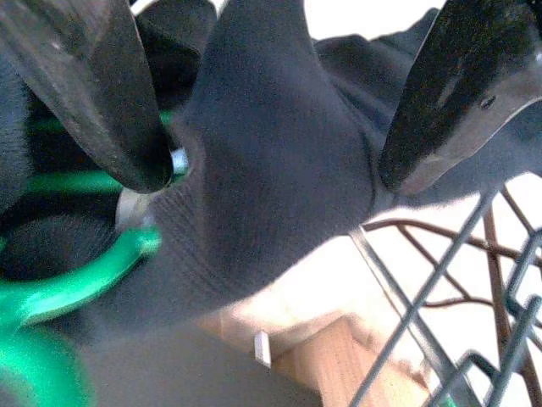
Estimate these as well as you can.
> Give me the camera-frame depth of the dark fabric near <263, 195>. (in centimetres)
8.7 centimetres
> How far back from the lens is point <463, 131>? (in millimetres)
66 millimetres
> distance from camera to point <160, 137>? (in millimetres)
84 millimetres
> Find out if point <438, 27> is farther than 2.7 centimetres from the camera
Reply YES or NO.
YES
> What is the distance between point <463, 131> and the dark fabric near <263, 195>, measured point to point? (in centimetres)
4.7 centimetres
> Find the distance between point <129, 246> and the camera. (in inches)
3.3 inches
